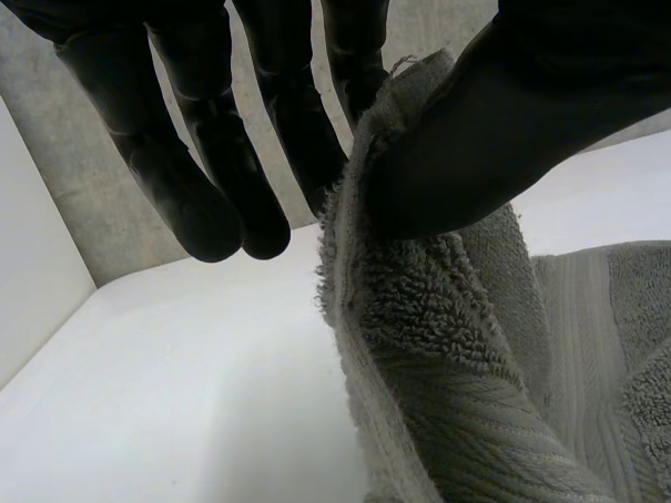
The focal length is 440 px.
Pixel (270, 300) lies at roughly 433mm from the camera.
distance from pixel (142, 378) to pixel (267, 263) is roughly 222mm
A straight line from pixel (49, 393) to pixel (163, 444) would be 174mm long.
From the viewpoint of this photo, pixel (142, 378) is 354mm away.
Measured point to point, pixel (303, 422) and pixel (41, 338) are 394mm apart.
In this image, the depth of pixel (41, 338) is roughly 495mm.
